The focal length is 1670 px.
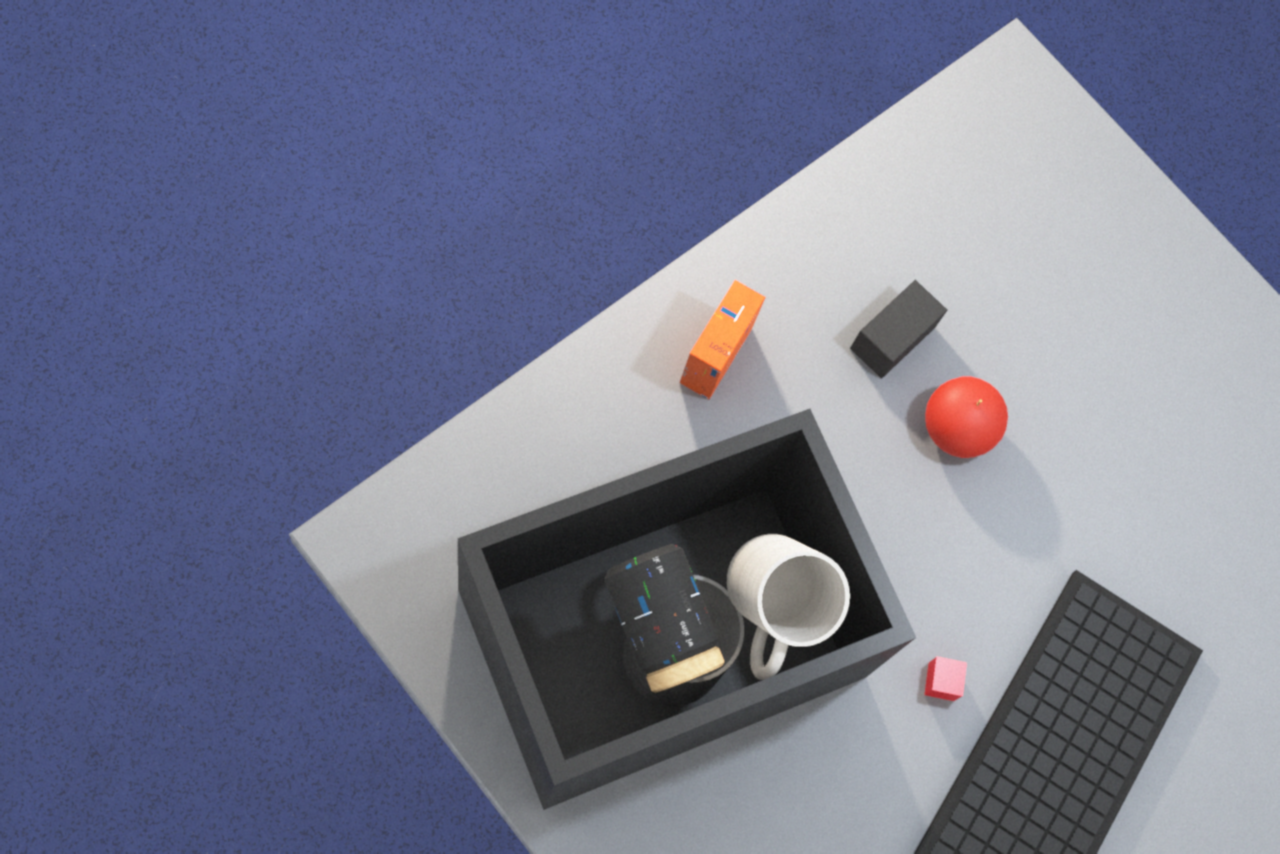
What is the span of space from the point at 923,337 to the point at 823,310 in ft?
0.31

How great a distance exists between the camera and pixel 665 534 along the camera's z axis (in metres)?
1.47

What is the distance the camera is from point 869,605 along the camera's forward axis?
4.339 feet

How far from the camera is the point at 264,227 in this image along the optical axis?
2.22 m

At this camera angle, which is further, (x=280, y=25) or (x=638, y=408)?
(x=280, y=25)

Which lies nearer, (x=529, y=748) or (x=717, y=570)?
(x=529, y=748)

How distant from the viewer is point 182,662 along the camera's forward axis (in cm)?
202.2

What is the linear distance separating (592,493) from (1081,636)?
1.547 ft

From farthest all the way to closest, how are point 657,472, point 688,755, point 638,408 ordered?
point 638,408 → point 688,755 → point 657,472

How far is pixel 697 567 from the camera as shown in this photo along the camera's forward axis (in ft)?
4.79

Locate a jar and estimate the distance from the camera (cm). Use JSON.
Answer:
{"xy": [664, 617], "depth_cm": 125.4}

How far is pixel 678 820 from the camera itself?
1390 millimetres

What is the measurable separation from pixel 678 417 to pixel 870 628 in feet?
0.92

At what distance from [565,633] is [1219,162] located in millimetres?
1433

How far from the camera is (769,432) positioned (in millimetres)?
1328

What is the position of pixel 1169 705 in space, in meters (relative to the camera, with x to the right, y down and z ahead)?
(0.460, 0.242, 1.450)

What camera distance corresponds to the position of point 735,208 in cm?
229.7

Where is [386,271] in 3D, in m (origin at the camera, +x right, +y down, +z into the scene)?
(-0.336, -0.206, 2.214)

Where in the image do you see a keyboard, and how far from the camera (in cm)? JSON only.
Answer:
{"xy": [1067, 731], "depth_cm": 143.0}
